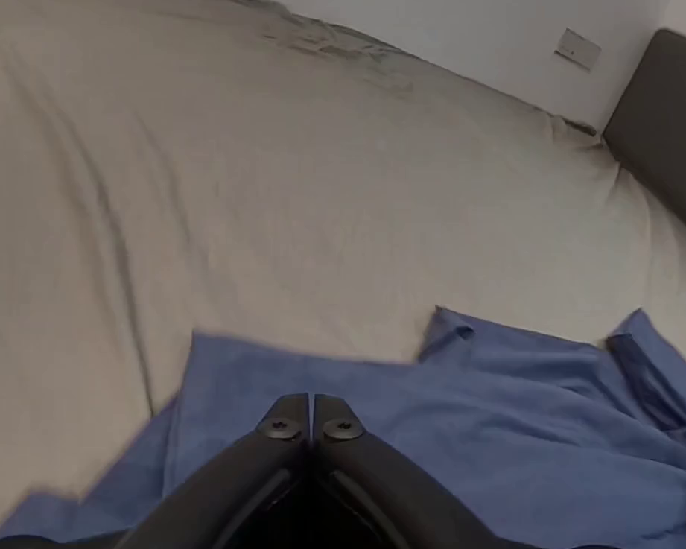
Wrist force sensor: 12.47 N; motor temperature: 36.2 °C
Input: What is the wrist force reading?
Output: The wrist force sensor reads 12.47 N.
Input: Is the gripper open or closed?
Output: The gripper is closed.
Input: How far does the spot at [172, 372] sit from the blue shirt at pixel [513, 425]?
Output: 234 mm
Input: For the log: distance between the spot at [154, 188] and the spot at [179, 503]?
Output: 337 mm
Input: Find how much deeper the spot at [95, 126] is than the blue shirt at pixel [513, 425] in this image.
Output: 94 mm
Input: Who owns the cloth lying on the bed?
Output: Can't tell from the photo.
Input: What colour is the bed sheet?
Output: Beige
